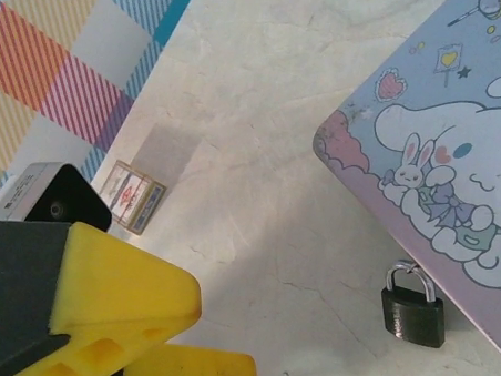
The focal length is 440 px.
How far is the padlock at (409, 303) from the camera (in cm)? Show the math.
True span ≈ 3.1 cm
Endpoints: (382, 303), (442, 303)
Span in the image = 442 - 382 = 60 px
Depth = focal length · true span / span in the image = 440 · 3.1 / 60 = 22.7 cm
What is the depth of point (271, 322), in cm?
31.4
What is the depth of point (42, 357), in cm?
10.2
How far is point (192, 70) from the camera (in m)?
0.492
